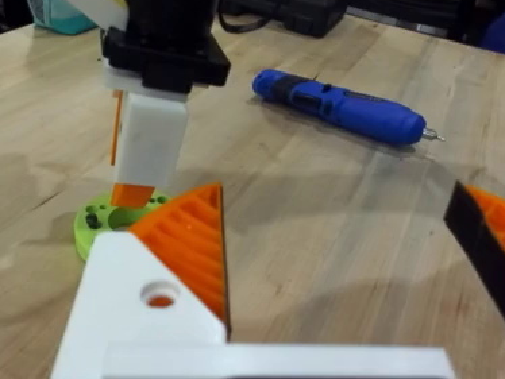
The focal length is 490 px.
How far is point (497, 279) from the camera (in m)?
0.138
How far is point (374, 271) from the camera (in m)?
0.401
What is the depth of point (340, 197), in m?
0.478
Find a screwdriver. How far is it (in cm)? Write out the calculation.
Pixel: (343, 107)
Opposite edges: (255, 78), (423, 134)
Span in the image = √((423 - 255)² + (134 - 78)²) = 177 px
Actual span ≈ 20.9 cm
Depth = focal length × actual span / span in the image = 490 × 20.9 / 177 = 57.9 cm
